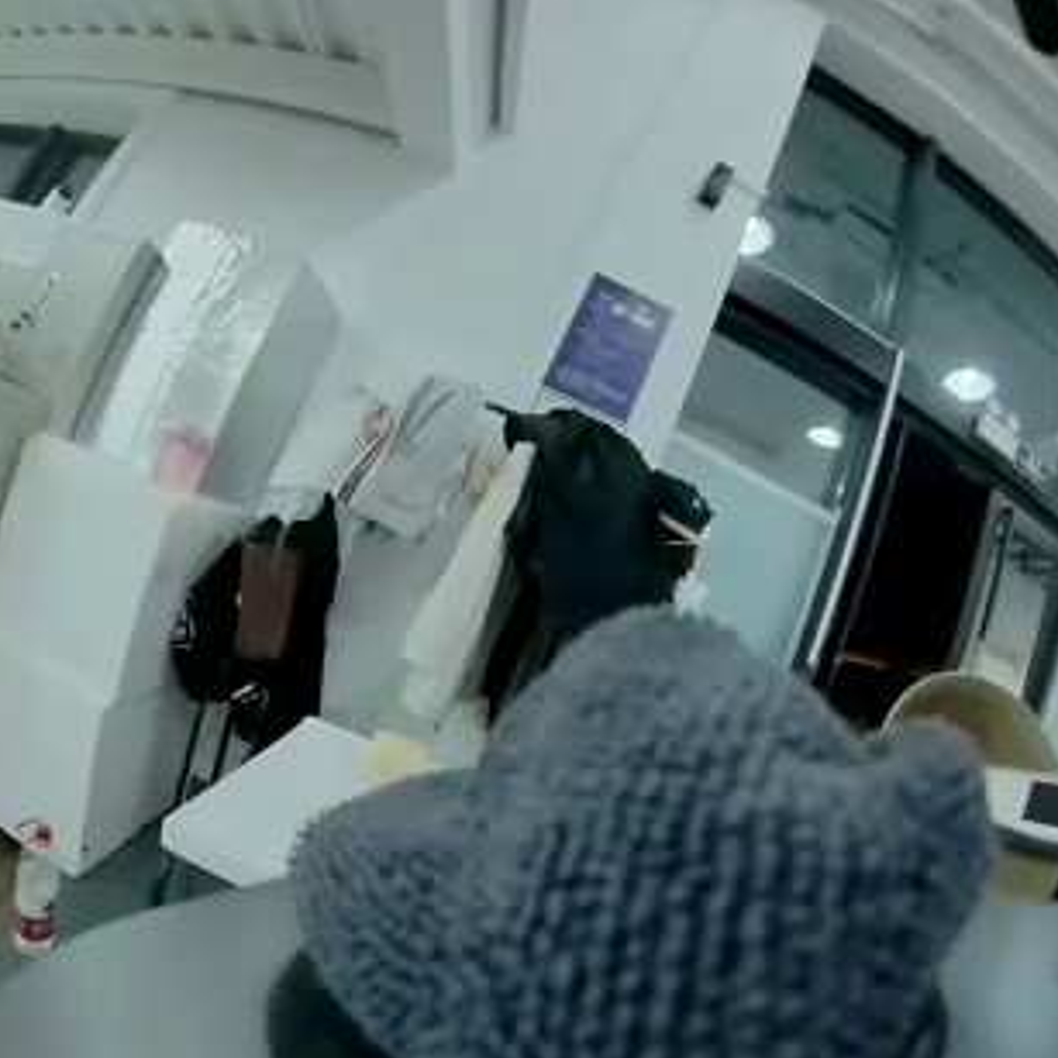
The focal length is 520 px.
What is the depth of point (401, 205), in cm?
147.8
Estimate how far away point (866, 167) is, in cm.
236.0
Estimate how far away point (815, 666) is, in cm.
194.0
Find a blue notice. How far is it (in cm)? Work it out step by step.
Position in the image: (608, 342)
Edges: (565, 332), (648, 374)
Size in pixels = √((648 - 565)² + (374 - 332)²) = 93 px
Real size ≈ 29.4 cm
Depth = focal length × real size / size in pixels = 520 × 29.4 / 93 = 164.4 cm
